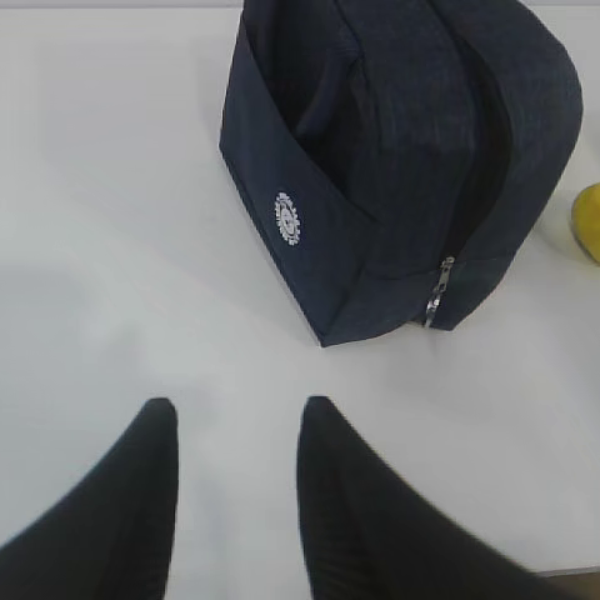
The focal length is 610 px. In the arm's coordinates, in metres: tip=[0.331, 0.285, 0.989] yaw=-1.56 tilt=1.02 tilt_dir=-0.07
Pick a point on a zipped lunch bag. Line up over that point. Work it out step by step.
Zipped lunch bag: at (389, 150)
Going straight down, the gripper lands: below the picture
Error right in the picture ≈ 0.071 m
Error up in the picture ≈ 0.156 m
Picture right, in the arm's axes = (cos(yaw), sin(yaw)) = (cos(-1.56), sin(-1.56)) = (0.011, -1.000)
Picture up, in the arm's axes = (-sin(yaw), cos(yaw)) = (1.000, 0.011)
Move = error right * picture right + error up * picture up = 0.071 * (0.011, -1.000) + 0.156 * (1.000, 0.011) = (0.157, -0.069) m
New position = tip + move = (0.331, 0.285) + (0.157, -0.069) = (0.488, 0.216) m
Length of the move = sqrt(0.157^2 + (-0.069)^2) = 0.171 m
Lined up before moving (within 0.02 m)? 0.171 >= 0.02, so no
